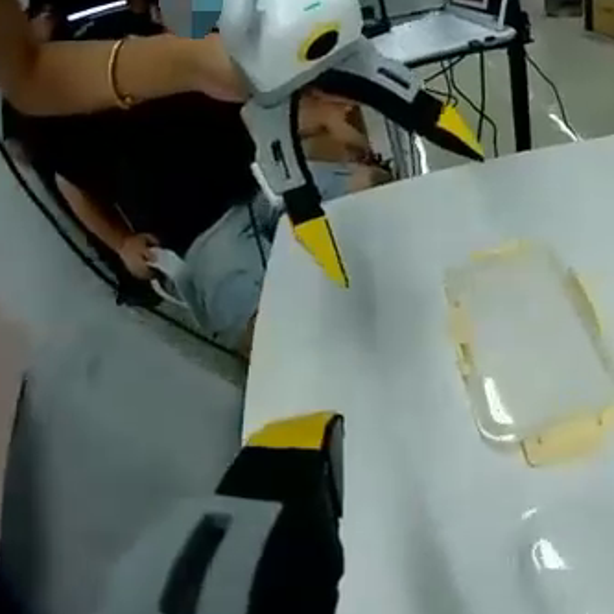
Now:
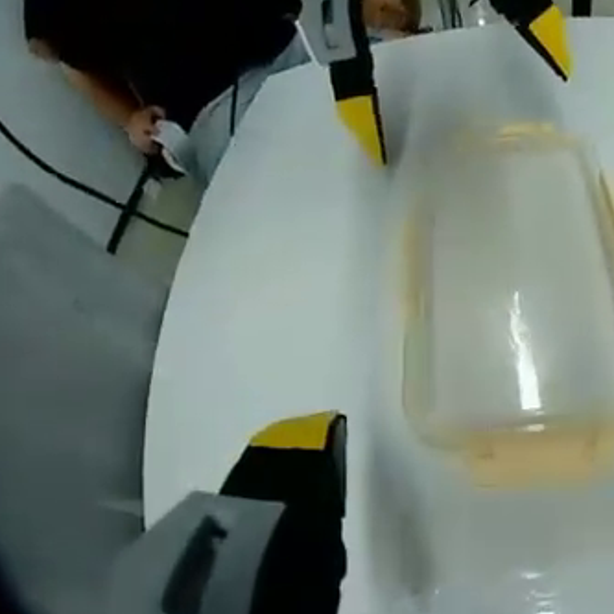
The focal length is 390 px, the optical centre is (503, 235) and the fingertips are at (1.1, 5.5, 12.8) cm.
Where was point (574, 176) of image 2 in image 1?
[550, 275]
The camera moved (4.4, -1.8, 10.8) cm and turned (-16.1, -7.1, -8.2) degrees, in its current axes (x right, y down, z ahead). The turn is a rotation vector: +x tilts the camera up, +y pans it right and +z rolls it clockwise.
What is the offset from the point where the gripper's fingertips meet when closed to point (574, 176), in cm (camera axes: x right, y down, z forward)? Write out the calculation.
Same point in image 1: (550, 275)
Lens distortion: small
Corrected for the turn = (550, 275) rotated by (16.1, 7.1, 8.2) degrees = (602, 175)
Disparity in x = 602 − 574 = 28 px
Pixels from centre = 602 − 503 = 99 px
Depth = (focal length × move right − pixels from centre × move ahead) / disparity = (390 × 4.4 − 99 × 10.8) / 28 = (1716 − 1069.2) / 28 = 646.8 / 28 = 23.1 cm
Right of the camera = (x − centre x) × depth / focal length = (574 − 503) × 23.1 / 390 = 4.2 cm
Down from the camera = (y − centre y) × depth / focal length = (176 − 235) × 23.1 / 390 = -3.5 cm
From the fingertips = (right, down, depth) − fingertips = (4.2, -3.5, 23.1) − (1.1, 5.5, 12.8) = (3.1, -9.0, 10.3) cm
Between the fingers? no
